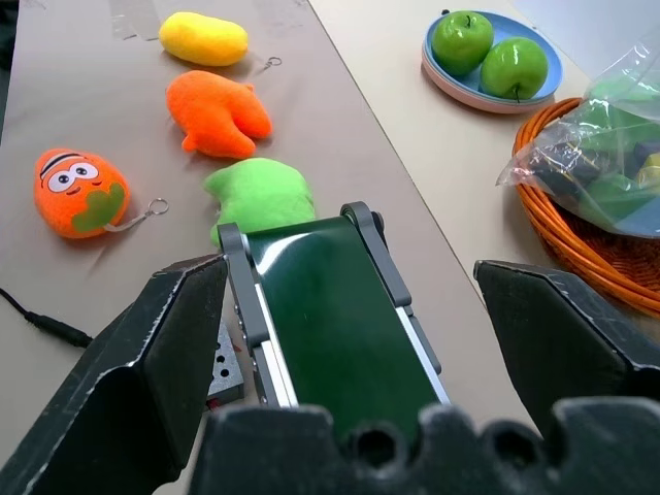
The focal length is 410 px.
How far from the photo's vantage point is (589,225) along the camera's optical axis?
0.38 meters

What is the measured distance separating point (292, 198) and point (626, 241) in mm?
315

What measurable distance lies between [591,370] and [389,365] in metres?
0.19

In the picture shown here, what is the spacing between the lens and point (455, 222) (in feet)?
1.31

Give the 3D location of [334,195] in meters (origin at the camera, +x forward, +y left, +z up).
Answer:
(0.394, -0.010, 0.049)

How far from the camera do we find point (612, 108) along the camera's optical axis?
32.9cm

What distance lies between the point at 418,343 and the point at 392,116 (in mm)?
314

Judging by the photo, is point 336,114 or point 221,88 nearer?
point 221,88

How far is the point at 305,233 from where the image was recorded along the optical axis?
294 millimetres

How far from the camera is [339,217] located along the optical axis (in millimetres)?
310

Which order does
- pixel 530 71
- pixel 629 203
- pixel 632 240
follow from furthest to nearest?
1. pixel 530 71
2. pixel 632 240
3. pixel 629 203

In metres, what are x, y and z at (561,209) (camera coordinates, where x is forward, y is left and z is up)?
(0.361, -0.213, 0.032)

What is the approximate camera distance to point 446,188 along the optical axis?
0.42 meters

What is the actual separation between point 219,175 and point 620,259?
0.37 m

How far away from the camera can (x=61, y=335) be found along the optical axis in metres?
0.28

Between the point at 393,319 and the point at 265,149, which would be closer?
the point at 393,319

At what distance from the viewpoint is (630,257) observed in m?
0.37

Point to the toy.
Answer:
[203,38]
